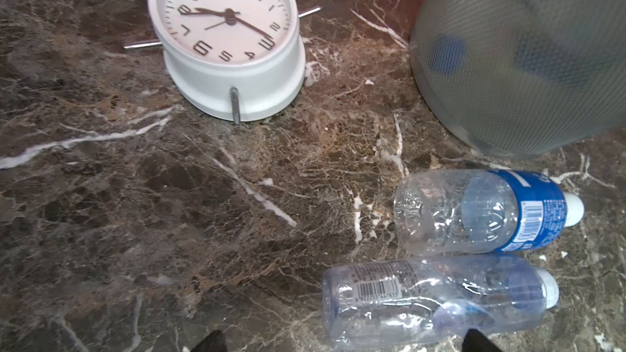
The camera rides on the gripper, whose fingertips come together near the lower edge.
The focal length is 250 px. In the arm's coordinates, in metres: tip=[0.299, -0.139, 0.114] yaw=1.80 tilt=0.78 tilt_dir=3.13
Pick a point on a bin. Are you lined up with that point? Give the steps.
Bin: at (547, 68)
Going straight down, the gripper lands at: (310, 312)
Error right in the image ~ 0.145 m
Error up in the image ~ 0.149 m
Image right, in the arm's axes = (cos(yaw), sin(yaw)) = (cos(1.80), sin(1.80)) = (-0.227, 0.974)
Image up, in the arm's axes = (-sin(yaw), cos(yaw)) = (-0.974, -0.227)
Move = error right * image right + error up * image up = 0.145 * (-0.227, 0.974) + 0.149 * (-0.974, -0.227) = (-0.178, 0.107) m
Target = tip + move = (0.299, -0.139) + (-0.178, 0.107) = (0.121, -0.032) m
Length of the move = sqrt((-0.178)**2 + 0.107**2) = 0.208 m
Lined up (within 0.02 m)? 0.208 >= 0.02, so no
